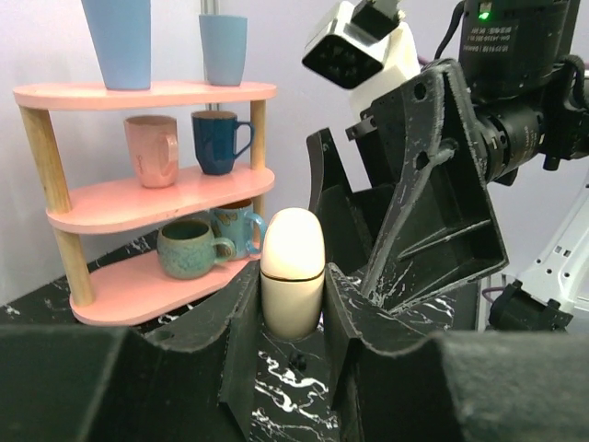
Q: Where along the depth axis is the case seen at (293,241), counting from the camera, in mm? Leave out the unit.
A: 125
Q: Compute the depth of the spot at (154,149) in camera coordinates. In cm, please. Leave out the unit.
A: 57.3
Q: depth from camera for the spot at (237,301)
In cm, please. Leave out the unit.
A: 9.8
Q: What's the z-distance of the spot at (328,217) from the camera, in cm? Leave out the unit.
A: 24.4
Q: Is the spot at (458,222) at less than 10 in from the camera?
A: Yes
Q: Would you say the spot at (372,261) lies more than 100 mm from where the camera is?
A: Yes
